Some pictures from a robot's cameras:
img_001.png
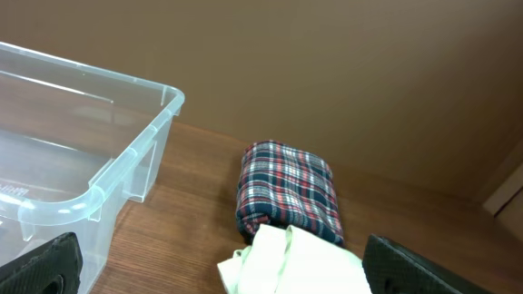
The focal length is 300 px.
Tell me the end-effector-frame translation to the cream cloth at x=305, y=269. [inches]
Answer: Right by 2.7 in, then down by 5.9 in, then forward by 4.9 in
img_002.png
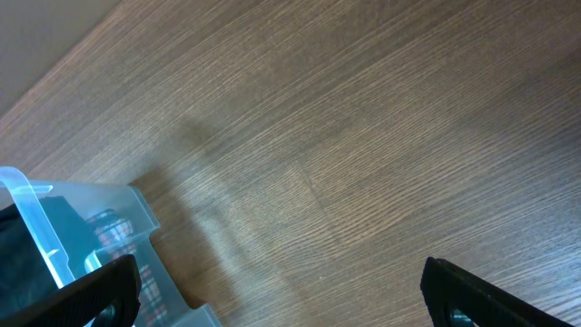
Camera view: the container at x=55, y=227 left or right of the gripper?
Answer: Left
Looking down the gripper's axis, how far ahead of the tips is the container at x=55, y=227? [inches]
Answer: 4.3 in
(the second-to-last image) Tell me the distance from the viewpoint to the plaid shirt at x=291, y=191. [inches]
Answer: 15.8 in
